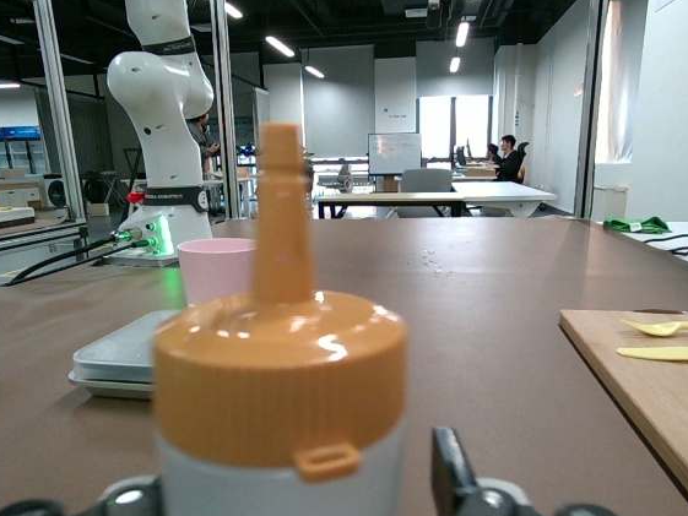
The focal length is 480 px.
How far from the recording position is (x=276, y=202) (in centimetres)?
8.3

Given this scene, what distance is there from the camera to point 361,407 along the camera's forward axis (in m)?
0.08

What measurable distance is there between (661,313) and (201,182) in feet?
2.76

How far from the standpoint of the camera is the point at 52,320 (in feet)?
2.04

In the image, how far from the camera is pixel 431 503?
26.8 cm

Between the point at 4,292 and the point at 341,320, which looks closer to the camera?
the point at 341,320

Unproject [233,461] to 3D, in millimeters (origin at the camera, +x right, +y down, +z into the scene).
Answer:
(-17, 31, 71)

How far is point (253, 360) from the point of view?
0.239 ft

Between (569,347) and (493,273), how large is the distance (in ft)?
1.09

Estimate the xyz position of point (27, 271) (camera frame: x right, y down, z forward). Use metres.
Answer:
(-0.570, 0.025, 0.869)

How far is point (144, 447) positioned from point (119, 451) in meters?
0.02

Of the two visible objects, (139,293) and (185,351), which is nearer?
(185,351)

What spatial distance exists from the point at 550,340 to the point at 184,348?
501mm

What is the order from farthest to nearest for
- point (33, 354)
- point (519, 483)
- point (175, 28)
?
point (175, 28), point (33, 354), point (519, 483)

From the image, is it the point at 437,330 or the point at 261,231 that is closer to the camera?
the point at 261,231

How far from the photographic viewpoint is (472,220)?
154.4 cm

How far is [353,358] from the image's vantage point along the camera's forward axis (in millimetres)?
78

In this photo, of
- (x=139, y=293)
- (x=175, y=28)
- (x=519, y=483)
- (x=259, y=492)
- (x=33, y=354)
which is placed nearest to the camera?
(x=259, y=492)

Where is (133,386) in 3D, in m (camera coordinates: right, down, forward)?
(-0.173, 0.106, 0.390)

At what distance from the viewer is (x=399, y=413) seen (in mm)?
98

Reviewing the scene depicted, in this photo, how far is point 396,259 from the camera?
949 millimetres

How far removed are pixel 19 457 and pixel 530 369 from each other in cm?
41.5

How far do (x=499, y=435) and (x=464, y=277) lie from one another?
1.549 feet
